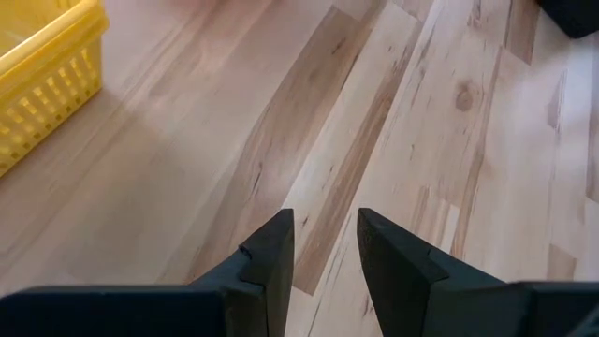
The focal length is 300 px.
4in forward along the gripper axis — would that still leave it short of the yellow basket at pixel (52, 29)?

no

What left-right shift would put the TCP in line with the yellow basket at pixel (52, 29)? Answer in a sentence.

The lateral move that lines the hand up with the yellow basket at pixel (52, 29) is 4.5in to the left.

